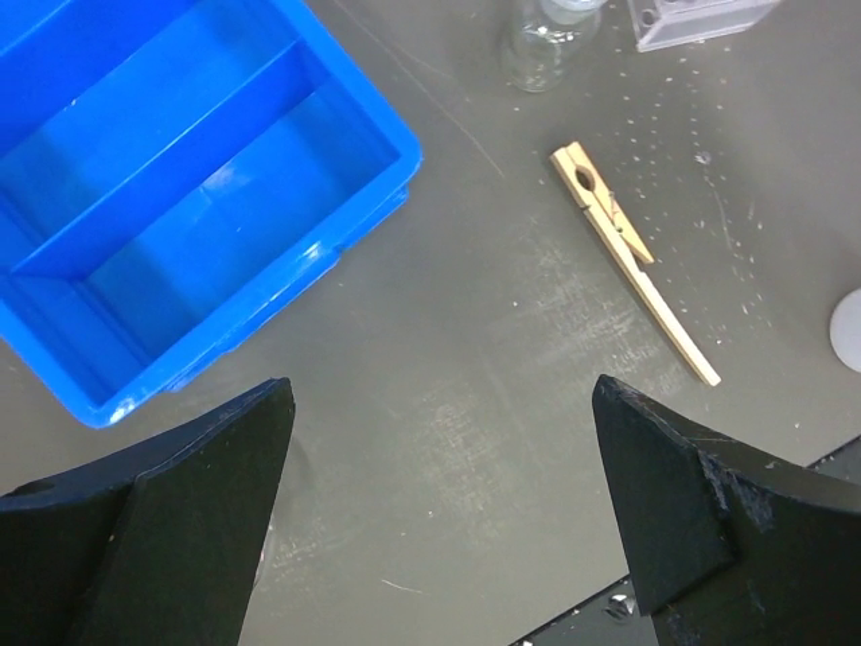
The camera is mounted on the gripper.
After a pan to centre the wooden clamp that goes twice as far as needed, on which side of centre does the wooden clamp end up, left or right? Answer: Left.
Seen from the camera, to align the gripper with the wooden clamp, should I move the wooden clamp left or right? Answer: Left.
